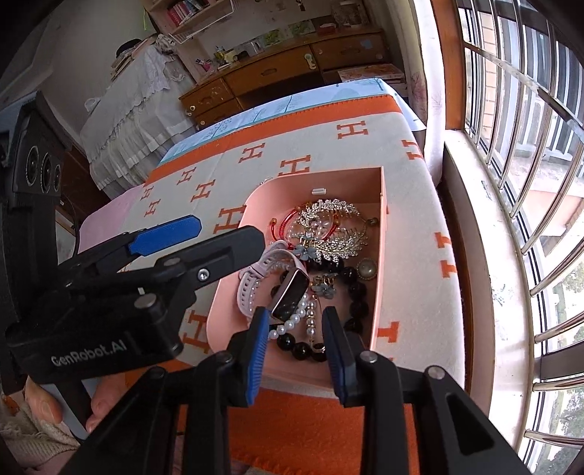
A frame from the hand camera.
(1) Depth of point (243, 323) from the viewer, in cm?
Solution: 19.7
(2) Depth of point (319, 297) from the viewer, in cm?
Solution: 18.7
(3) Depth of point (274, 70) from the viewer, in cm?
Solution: 93.1
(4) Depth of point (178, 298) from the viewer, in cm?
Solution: 6.6
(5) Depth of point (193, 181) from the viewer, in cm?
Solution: 41.3
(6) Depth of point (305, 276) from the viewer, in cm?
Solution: 17.5
